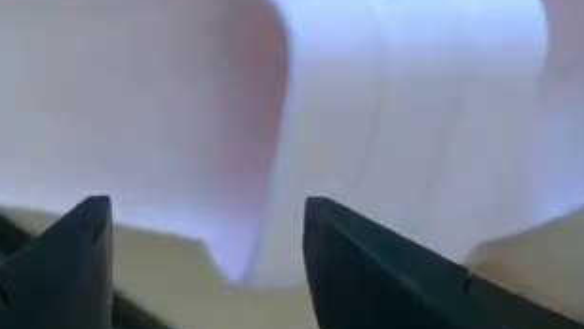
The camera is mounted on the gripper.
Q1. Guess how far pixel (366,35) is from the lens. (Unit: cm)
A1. 15.8

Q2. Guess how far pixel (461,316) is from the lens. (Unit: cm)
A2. 7.2

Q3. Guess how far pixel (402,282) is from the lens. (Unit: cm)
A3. 8.0

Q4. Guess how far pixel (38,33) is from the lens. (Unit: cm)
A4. 17.9

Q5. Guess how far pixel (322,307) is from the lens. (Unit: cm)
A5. 10.3

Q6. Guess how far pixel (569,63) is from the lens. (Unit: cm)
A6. 20.3

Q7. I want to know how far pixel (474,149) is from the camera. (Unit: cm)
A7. 18.6

